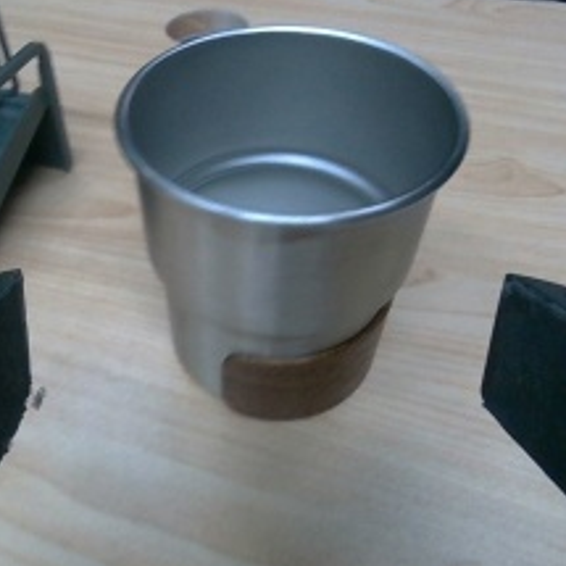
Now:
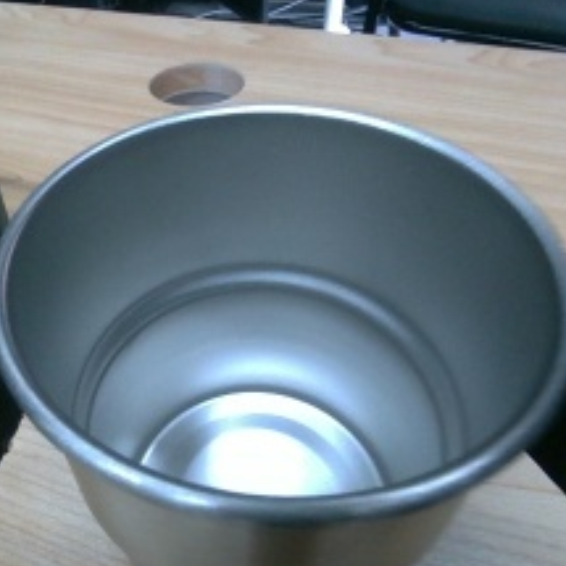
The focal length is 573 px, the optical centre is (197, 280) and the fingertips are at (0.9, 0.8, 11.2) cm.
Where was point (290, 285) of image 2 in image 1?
[294, 160]
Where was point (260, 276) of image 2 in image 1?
[273, 154]
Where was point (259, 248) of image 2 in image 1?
[269, 131]
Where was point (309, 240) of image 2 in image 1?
[308, 126]
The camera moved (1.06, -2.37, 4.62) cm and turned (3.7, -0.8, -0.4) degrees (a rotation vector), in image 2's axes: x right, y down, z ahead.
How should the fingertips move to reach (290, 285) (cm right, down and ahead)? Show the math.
In image 1: (294, 160)
Lens distortion: small
Corrected for the turn = (294, 160) rotated by (-3.7, 0.8, 0.4) degrees = (302, 199)
Shift in y = 199 - 285 = -86 px
Pixels from centre = 199 - 280 = -81 px
Depth = (focal length · move down - pixels from centre · move ahead) / shift = (573 · (-2.37) - (-81) · 4.62) / (-86) = (-1358.01 - (-374.22)) / (-86) = -983.79 / (-86) = 11.4 cm
Right of the camera = (x - centre x) · depth / focal length = (290 - 197) · 11.4 / 573 = 1.9 cm
Down from the camera = (y - centre y) · depth / focal length = (285 - 280) · 11.4 / 573 = 0.1 cm
From the fingertips = (right, down, depth) - fingertips = (1.9, 0.1, 11.4) - (0.9, 0.8, 11.2) = (1.0, -0.7, 0.2) cm
If I closed now, would that point be between the fingertips? yes
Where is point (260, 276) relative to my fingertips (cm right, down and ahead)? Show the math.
In image 1: (273, 154)
Lens distortion: small
Corrected for the turn = (273, 154) rotated by (-3.7, 0.8, 0.4) degrees = (281, 193)
Shift in y = 193 - 276 = -83 px
Pixels from centre = 193 - 280 = -87 px
Depth = (focal length · move down - pixels from centre · move ahead) / shift = (573 · (-2.37) - (-87) · 4.62) / (-83) = (-1358.01 - (-401.94)) / (-83) = -956.07 / (-83) = 11.5 cm
Right of the camera = (x - centre x) · depth / focal length = (260 - 197) · 11.5 / 573 = 1.3 cm
Down from the camera = (y - centre y) · depth / focal length = (276 - 280) · 11.5 / 573 = -0.1 cm
From the fingertips = (right, down, depth) - fingertips = (1.3, -0.1, 11.5) - (0.9, 0.8, 11.2) = (0.4, -0.9, 0.3) cm
If I closed now, would that point be between the fingertips? maybe
